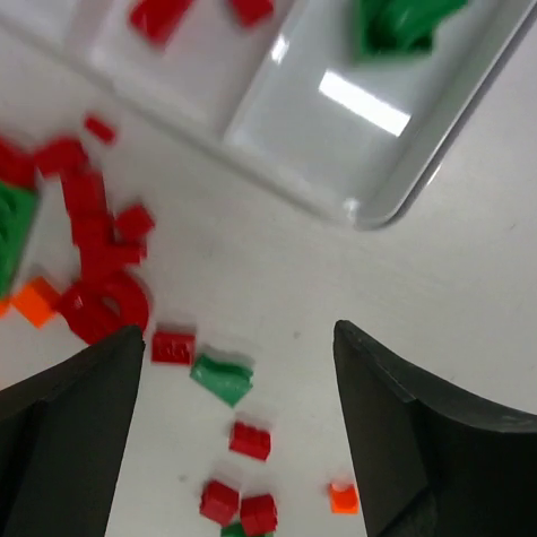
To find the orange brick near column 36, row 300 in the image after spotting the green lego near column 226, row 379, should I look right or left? left
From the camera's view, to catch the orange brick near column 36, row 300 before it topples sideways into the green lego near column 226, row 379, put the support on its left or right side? right
